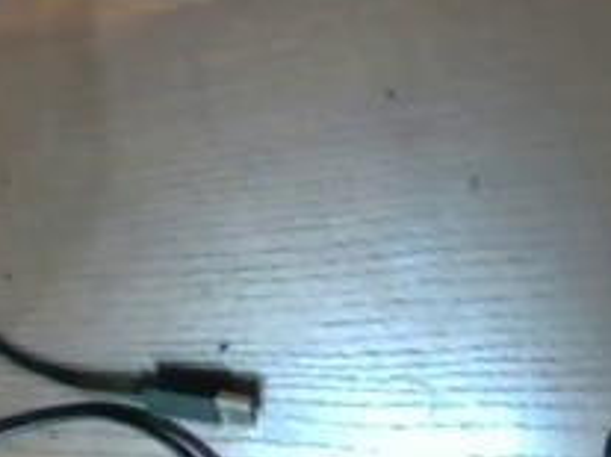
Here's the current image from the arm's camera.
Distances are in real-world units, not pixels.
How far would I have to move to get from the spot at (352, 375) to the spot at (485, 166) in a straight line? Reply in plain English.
8.2 cm
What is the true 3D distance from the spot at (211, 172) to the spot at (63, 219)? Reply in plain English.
Estimated: 5.9 cm.
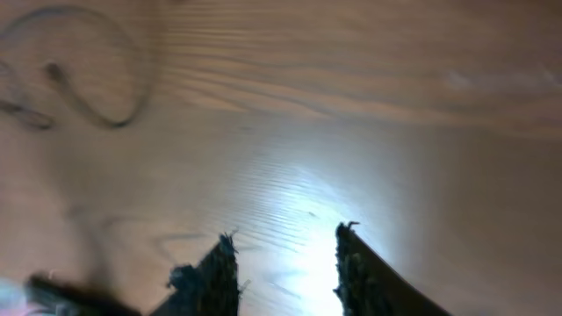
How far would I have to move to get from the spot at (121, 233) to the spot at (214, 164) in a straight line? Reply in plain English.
23.7 cm
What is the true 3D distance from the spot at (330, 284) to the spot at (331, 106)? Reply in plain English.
Estimated: 21.9 cm.
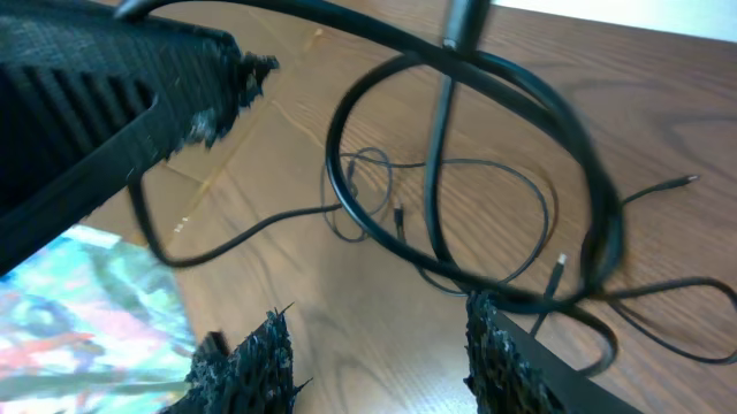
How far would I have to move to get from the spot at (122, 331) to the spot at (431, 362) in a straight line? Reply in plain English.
94.6 cm
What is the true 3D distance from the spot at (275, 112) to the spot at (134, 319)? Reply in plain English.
Estimated: 69.1 cm.
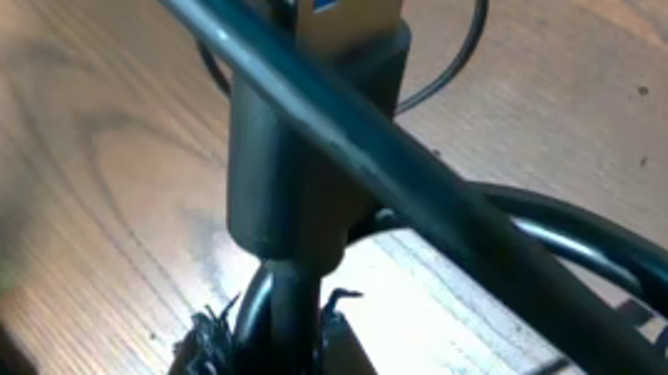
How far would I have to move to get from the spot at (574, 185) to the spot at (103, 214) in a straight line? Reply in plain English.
28.8 cm
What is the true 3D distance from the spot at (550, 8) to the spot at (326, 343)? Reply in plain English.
Estimated: 35.5 cm.
